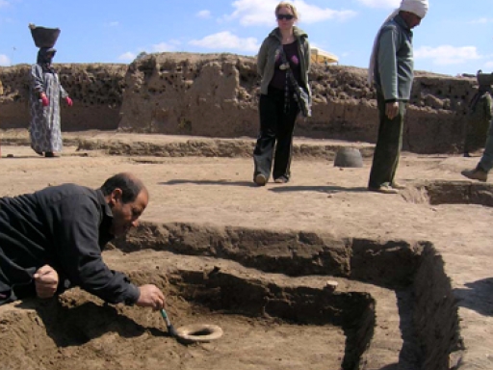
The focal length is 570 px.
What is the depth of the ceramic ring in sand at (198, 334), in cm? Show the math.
Opposite edges: (174, 333), (223, 333)
True span: about 29.0 cm
Span in pixels = 223 - 174 = 49 px
Depth = focal length * true span / span in pixels = 570 * 29.0 / 49 = 337.3 cm
